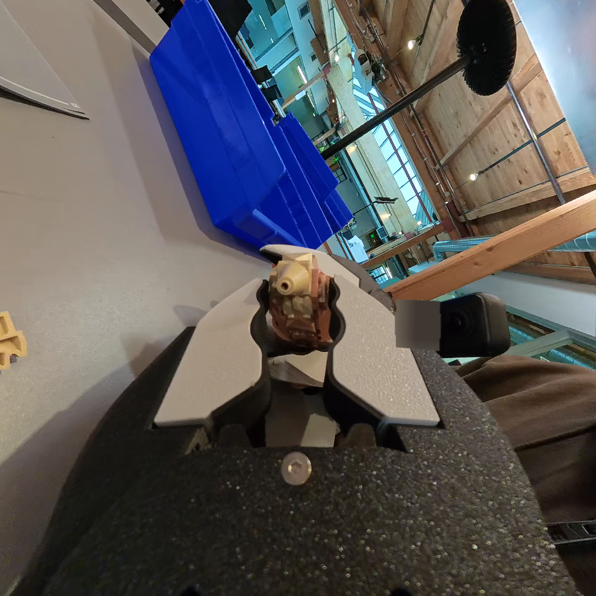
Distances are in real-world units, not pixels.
point [227, 308] distance from point [68, 10]	34.1 centimeters
point [68, 10] distance to camera	22.5 centimeters
farther-by point [583, 76] vs point [2, 410]	137.9 centimeters
nearer to lens (point [227, 308] / point [557, 455])	point [227, 308]
